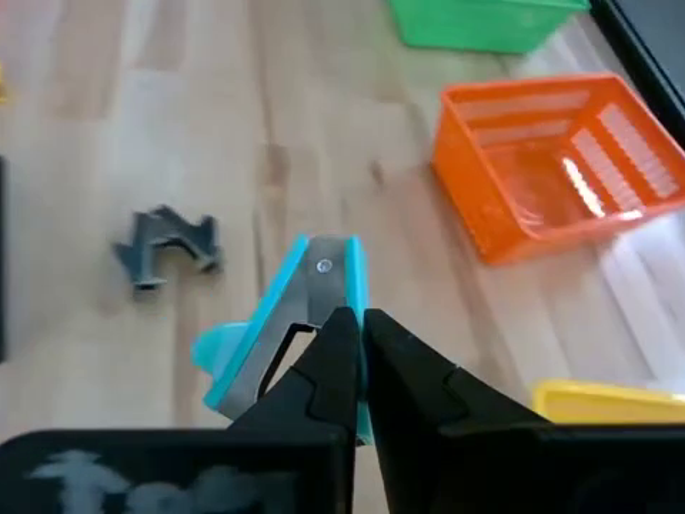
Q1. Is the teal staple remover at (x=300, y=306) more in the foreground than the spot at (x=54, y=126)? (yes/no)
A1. Yes

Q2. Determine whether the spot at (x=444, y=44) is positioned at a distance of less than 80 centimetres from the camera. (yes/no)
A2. Yes

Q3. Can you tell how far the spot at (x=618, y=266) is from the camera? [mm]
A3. 325 millimetres

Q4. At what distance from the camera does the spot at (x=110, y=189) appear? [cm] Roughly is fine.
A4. 26 centimetres

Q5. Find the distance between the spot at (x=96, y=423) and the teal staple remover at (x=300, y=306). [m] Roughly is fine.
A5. 0.15 metres

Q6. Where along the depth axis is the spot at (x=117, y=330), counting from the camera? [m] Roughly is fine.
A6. 0.23 metres

